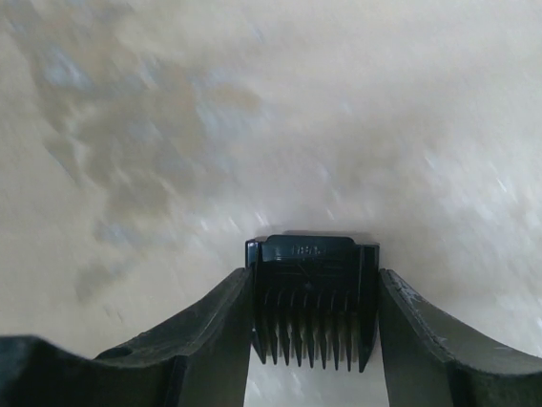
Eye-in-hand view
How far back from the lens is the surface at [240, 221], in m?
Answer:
0.166 m, roughly.
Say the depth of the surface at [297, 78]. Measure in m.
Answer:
About 0.158 m.
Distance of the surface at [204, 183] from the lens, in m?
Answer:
That's 0.170 m.
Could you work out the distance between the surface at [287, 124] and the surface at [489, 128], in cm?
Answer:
The distance is about 7.4 cm.
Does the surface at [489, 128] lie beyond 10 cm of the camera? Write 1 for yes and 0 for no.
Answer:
1
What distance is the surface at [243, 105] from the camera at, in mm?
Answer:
164 mm.
